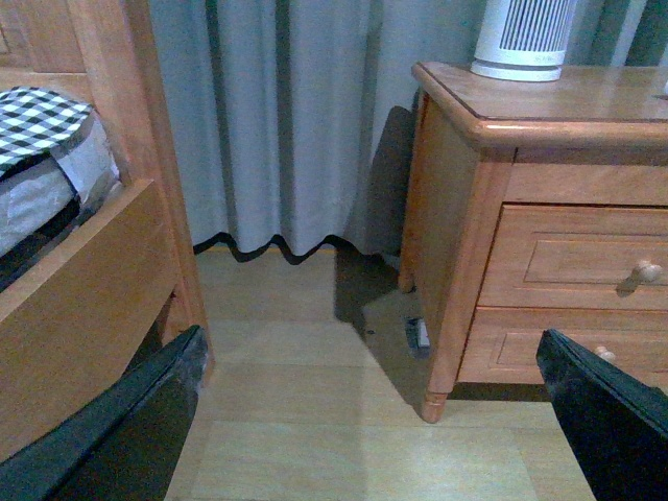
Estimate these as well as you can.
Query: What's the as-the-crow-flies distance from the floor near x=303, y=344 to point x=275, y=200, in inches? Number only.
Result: 15.3
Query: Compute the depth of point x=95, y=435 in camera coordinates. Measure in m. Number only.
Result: 0.065
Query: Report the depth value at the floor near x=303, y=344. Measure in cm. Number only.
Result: 80.3
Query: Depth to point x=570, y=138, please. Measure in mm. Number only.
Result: 401
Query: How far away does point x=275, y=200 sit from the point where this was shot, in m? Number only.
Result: 1.027
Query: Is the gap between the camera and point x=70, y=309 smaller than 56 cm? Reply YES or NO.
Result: YES
